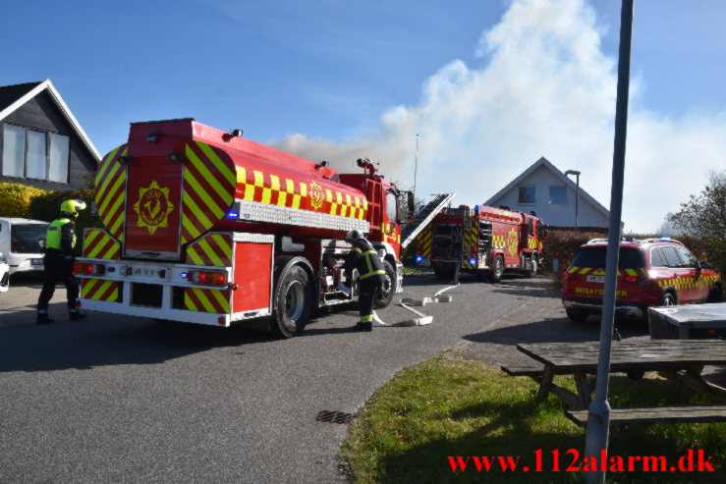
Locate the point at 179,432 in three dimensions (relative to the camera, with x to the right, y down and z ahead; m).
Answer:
(-1.37, 1.42, 4.12)

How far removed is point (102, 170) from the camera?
7832 millimetres

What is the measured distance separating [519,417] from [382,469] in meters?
1.51

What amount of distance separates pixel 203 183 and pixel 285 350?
241 cm

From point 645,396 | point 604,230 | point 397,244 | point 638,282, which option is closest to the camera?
point 645,396

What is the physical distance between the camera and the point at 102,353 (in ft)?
21.7

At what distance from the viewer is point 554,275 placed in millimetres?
18453

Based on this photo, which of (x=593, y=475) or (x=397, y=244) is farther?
(x=397, y=244)

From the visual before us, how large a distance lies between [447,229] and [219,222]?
43.9ft

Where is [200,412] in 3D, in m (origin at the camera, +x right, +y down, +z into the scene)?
(-1.34, 1.42, 4.59)

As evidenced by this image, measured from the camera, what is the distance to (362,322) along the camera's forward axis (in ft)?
29.5

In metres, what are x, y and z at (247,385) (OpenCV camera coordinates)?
(-1.15, 1.43, 5.50)

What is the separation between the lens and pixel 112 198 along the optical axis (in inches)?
304

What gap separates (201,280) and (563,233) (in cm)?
1950

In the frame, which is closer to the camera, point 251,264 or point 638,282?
point 251,264

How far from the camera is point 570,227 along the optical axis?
3133 centimetres

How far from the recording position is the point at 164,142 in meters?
7.39

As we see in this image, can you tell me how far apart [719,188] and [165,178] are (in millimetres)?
14520

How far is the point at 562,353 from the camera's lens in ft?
14.6

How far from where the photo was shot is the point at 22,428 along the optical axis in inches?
161

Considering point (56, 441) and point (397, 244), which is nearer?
point (56, 441)

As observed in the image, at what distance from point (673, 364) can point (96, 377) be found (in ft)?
17.1

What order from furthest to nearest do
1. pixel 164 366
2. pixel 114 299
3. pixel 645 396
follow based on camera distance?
pixel 114 299 > pixel 164 366 > pixel 645 396
